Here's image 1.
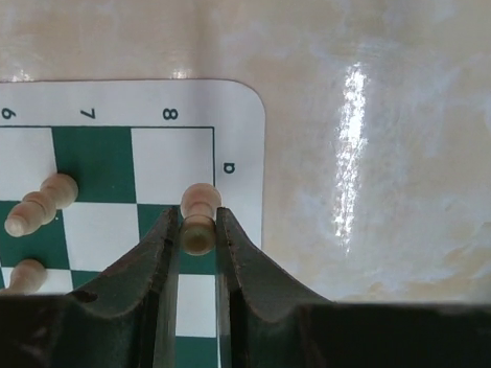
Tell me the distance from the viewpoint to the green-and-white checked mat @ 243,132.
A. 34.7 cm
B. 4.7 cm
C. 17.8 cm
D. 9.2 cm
C. 17.8 cm
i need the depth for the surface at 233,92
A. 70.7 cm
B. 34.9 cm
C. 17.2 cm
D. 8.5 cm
C. 17.2 cm
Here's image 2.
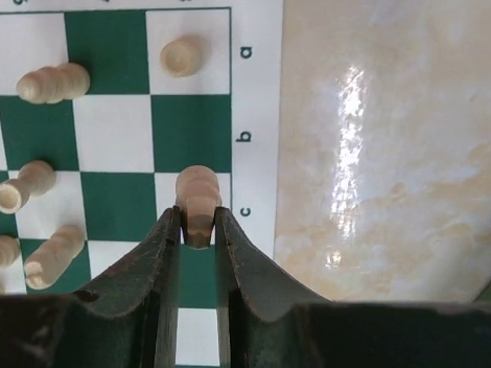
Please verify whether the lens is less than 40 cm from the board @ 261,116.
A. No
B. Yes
B. Yes
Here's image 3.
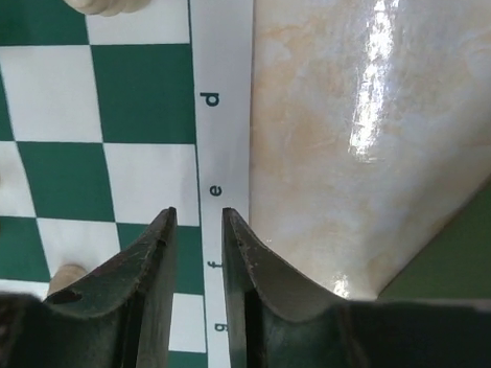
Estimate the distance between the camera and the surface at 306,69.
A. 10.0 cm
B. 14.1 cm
B. 14.1 cm
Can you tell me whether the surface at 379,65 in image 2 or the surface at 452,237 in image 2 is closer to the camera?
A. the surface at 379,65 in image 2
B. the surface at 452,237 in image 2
A. the surface at 379,65 in image 2
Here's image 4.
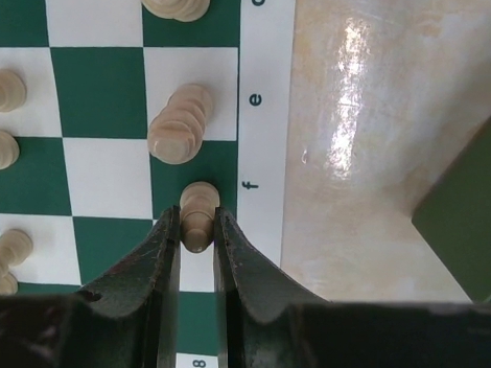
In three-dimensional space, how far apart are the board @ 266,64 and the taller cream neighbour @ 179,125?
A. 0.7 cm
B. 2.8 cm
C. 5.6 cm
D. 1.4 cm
C. 5.6 cm
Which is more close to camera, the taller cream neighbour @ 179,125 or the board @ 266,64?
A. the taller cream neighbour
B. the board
A. the taller cream neighbour
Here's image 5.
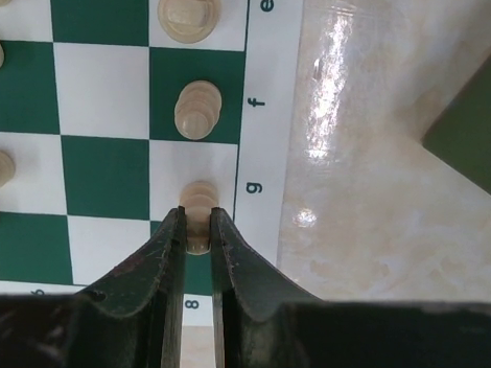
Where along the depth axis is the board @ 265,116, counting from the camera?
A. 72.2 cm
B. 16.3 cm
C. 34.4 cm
B. 16.3 cm
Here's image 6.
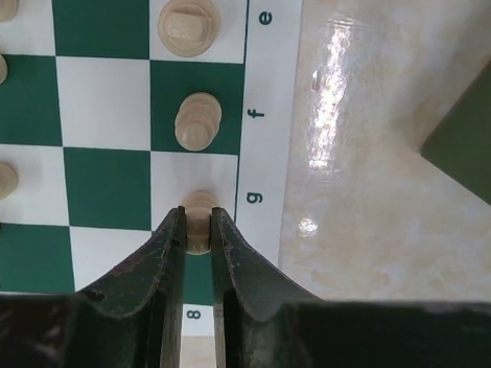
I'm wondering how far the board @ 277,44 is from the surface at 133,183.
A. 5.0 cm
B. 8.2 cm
B. 8.2 cm
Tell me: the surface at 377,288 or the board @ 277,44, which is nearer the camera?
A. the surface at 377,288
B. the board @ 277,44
B. the board @ 277,44
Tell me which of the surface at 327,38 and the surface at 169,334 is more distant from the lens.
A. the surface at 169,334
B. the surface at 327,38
B. the surface at 327,38
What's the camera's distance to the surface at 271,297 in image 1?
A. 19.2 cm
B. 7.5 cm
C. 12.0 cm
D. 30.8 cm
B. 7.5 cm
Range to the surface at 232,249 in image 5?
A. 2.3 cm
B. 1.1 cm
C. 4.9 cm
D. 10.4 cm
D. 10.4 cm
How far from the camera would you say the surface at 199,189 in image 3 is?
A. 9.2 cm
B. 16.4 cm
B. 16.4 cm
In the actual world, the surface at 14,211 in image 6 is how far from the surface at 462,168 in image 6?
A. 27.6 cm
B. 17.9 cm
B. 17.9 cm
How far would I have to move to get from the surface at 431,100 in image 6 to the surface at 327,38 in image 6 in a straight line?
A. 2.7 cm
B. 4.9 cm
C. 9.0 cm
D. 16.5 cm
B. 4.9 cm
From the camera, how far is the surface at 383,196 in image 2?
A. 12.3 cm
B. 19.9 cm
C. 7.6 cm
B. 19.9 cm
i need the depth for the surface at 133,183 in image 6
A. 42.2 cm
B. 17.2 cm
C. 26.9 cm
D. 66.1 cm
B. 17.2 cm
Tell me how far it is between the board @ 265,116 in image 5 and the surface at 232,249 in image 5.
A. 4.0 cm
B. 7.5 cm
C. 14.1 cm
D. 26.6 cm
B. 7.5 cm
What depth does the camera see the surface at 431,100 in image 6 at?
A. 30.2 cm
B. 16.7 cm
B. 16.7 cm
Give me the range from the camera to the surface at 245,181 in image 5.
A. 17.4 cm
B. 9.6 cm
A. 17.4 cm
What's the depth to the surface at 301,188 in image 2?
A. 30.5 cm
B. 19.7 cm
B. 19.7 cm
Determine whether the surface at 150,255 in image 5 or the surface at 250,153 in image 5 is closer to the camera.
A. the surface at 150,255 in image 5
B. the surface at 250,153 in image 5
A. the surface at 150,255 in image 5
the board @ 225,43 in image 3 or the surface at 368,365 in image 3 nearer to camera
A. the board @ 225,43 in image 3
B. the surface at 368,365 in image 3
B. the surface at 368,365 in image 3
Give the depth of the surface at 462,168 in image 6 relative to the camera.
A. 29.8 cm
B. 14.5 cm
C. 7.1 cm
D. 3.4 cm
B. 14.5 cm
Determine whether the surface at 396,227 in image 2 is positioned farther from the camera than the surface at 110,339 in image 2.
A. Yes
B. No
A. Yes
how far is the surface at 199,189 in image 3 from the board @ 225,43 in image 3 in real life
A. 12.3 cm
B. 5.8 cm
B. 5.8 cm
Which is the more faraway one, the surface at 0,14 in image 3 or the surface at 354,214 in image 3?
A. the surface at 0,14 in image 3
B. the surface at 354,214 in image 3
B. the surface at 354,214 in image 3
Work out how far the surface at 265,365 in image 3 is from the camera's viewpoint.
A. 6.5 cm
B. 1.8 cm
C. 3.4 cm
A. 6.5 cm
